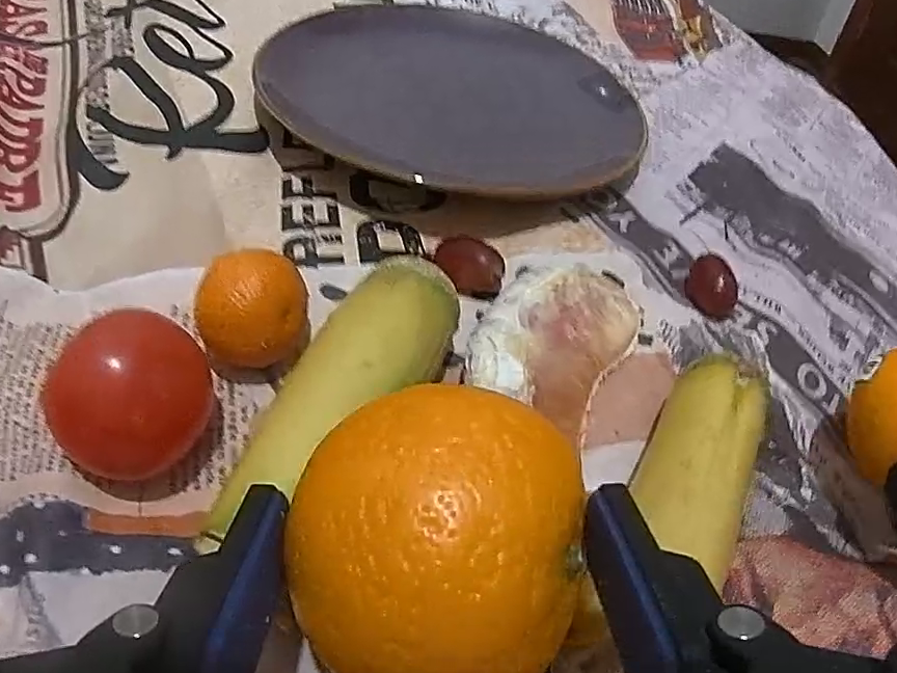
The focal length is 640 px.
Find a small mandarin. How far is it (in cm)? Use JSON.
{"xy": [251, 306], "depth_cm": 18.5}
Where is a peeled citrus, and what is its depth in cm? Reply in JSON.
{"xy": [566, 341], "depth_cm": 20.6}
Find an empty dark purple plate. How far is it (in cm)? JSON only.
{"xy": [452, 102], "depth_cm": 31.5}
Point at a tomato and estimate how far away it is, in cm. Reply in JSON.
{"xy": [127, 393], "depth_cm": 15.1}
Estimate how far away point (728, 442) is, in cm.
16.6
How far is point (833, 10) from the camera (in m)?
1.774
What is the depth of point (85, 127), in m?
0.260
